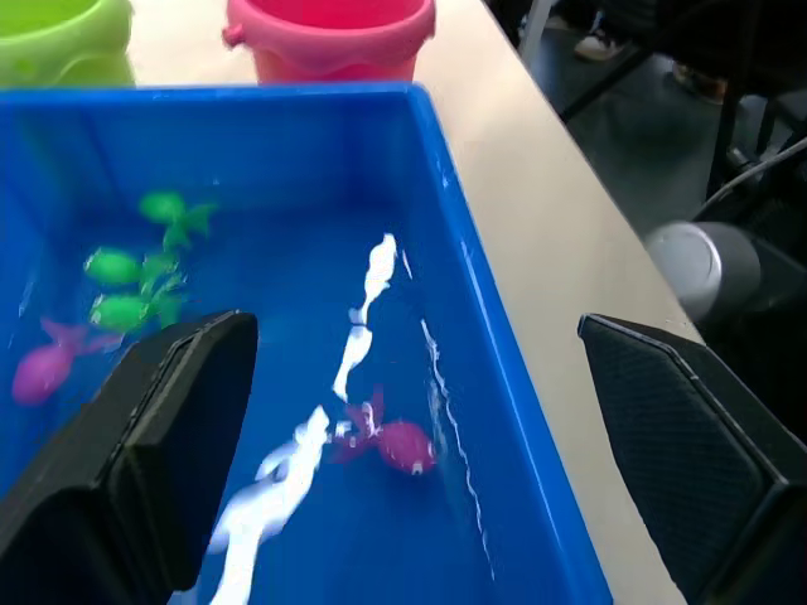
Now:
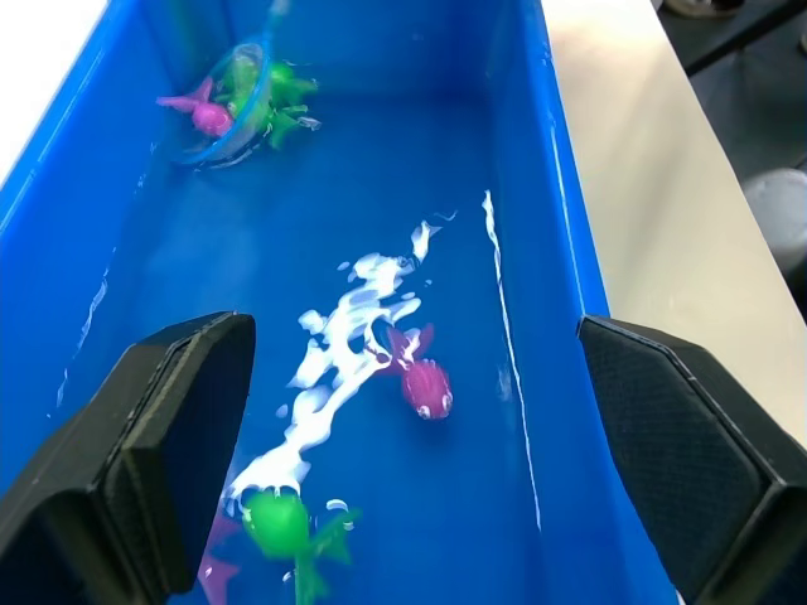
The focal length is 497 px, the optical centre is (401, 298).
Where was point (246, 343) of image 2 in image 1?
on the gripper
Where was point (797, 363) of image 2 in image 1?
hidden
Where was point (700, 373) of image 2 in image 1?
on the gripper
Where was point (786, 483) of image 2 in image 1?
on the gripper
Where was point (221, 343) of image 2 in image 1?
on the gripper
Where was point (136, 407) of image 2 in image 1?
on the gripper
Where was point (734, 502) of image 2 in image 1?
on the gripper
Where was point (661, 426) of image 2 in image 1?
on the gripper
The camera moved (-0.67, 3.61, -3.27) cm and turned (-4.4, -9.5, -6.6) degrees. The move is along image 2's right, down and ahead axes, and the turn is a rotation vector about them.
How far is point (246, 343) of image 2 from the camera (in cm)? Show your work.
In image 1: it moves with the camera, so can't triangulate
Depth by eye ~ 9.2 cm
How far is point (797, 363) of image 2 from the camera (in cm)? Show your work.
In image 1: hidden, so can't triangulate
Depth by eye ~ 22.3 cm
